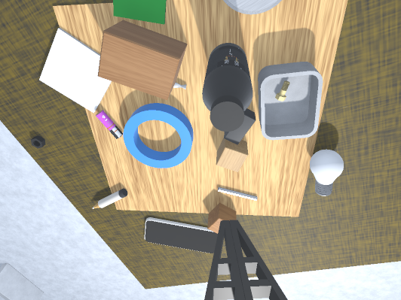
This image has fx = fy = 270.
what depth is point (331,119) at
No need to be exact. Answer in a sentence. Point (331,119) lies at roughly 40 cm from the camera.
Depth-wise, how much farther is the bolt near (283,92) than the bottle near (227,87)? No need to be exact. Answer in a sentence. The depth of the bolt near (283,92) exceeds that of the bottle near (227,87) by 12 cm.
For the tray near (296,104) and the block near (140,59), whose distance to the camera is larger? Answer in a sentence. Checking the tray near (296,104) against the block near (140,59), the farther from the camera turns out to be the tray.
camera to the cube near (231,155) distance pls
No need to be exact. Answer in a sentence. The estimated depth of the cube near (231,155) from the camera is 41 cm.
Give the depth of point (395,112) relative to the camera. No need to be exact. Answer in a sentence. Point (395,112) has a depth from the camera of 39 cm.
